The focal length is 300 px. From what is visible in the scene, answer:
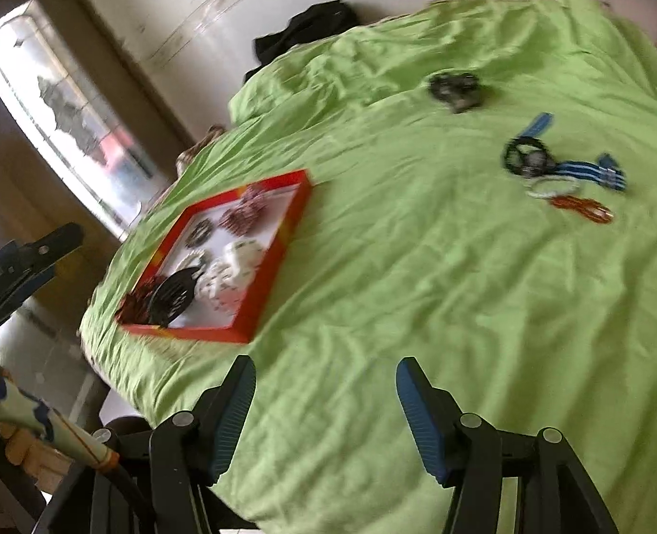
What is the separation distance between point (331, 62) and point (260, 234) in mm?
483

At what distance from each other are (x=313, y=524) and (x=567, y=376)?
19.4cm

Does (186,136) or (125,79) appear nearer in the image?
(125,79)

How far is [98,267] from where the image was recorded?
36.15 inches

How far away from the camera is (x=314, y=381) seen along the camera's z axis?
8.35 inches

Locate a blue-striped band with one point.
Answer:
[564,165]

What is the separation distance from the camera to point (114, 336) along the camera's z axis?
15.24 inches

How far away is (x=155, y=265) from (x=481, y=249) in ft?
1.576

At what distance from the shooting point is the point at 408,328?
0.210 metres

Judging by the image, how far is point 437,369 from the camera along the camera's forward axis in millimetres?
179

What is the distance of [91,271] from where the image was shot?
888mm

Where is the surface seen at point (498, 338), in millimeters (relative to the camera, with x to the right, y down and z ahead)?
(117, 47, 173)

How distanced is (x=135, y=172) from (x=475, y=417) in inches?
55.27

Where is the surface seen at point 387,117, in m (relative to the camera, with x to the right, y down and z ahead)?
(0.107, -0.275, 0.480)

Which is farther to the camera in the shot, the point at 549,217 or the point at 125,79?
the point at 125,79

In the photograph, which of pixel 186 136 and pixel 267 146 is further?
pixel 186 136

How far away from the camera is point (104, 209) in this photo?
3.086 ft

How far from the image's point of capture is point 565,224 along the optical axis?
20.5 cm
